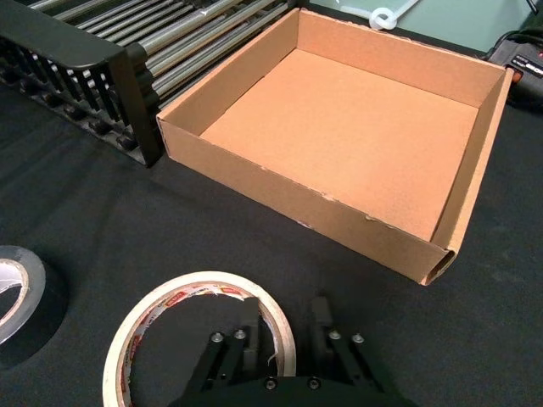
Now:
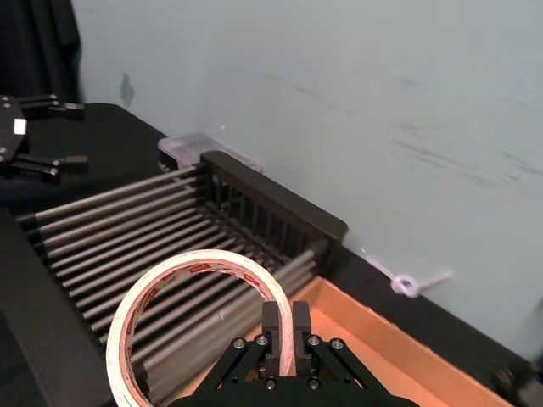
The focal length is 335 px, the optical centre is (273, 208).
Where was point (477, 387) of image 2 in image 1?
[452, 55]
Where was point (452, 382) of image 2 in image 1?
[431, 64]
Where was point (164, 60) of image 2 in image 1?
out of view
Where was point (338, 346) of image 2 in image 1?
on the gripper
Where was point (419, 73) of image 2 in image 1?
out of view
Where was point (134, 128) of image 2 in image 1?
out of view
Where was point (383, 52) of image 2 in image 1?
out of view
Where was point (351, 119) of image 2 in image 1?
out of view
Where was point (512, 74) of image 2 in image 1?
out of view
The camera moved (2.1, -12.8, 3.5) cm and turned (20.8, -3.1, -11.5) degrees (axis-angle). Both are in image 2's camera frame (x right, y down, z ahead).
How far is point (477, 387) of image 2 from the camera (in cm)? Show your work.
In image 1: (452, 55)
Lens distortion: small
Corrected for the turn = (452, 55) rotated by (-20.8, 3.1, 11.5) degrees = (476, 220)
Parallax in y = 220 - 387 = -167 px
Pixels from centre = 220 - 208 = 12 px
Depth = (focal length * move down - pixels from centre * move ahead) / parallax = (335 * (-12.8) - 12 * 3.5) / (-167) = (-4288 - 42) / (-167) = -4330 / (-167) = 25.9 cm
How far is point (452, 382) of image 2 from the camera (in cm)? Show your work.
In image 1: (431, 64)
Lens distortion: small
Corrected for the turn = (431, 64) rotated by (-20.8, 3.1, 11.5) degrees = (455, 225)
Parallax in y = 225 - 382 = -157 px
Pixels from centre = 225 - 208 = 17 px
Depth = (focal length * move down - pixels from centre * move ahead) / parallax = (335 * (-12.8) - 17 * 3.5) / (-157) = (-4288 - 59.5) / (-157) = -4347.5 / (-157) = 27.7 cm
